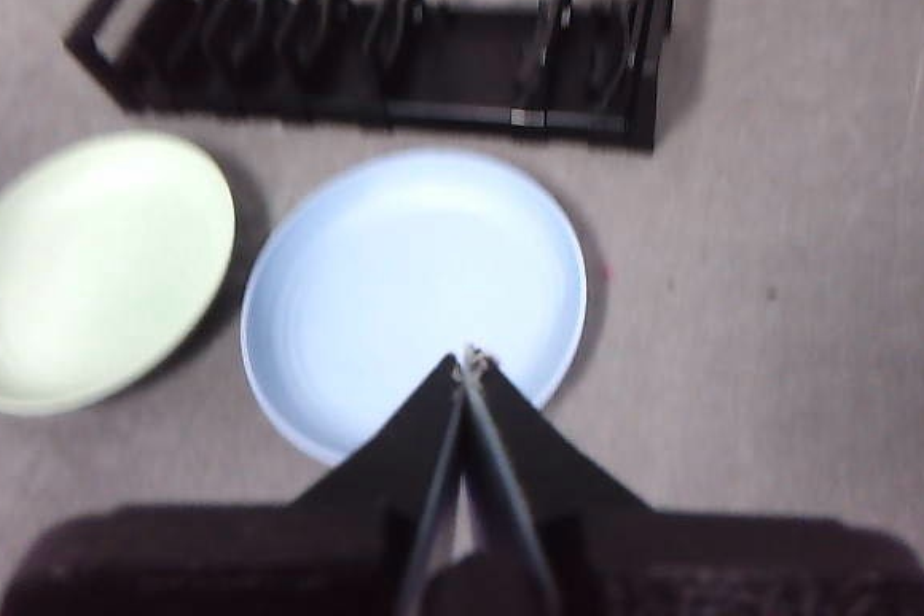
To withdraw sideways from the black plate rack at pixel (558, 67), should the gripper move to the left or to the right? left
Moving the gripper left: does that take it toward the pale green plate at pixel (90, 266)? yes
What direction should the gripper shift laterally to get farther from the blue plate at pixel (426, 253)? right
In this photo, which way must the blue plate at pixel (426, 253) travel vertically to reach the black plate rack at pixel (558, 67): up or down? up
